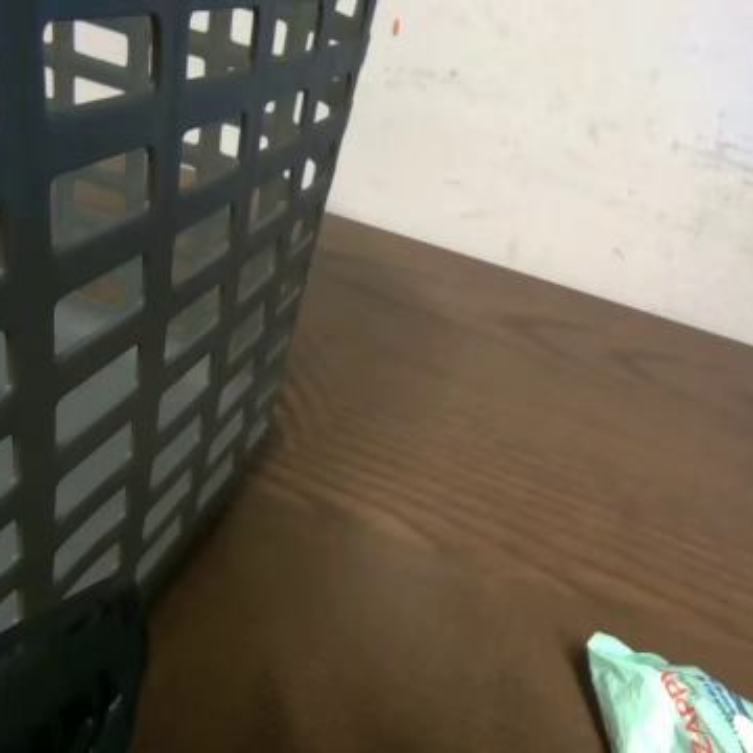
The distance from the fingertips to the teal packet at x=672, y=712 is 7.1 inches.
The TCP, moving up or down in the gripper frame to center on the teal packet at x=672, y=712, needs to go 5.4 inches down.
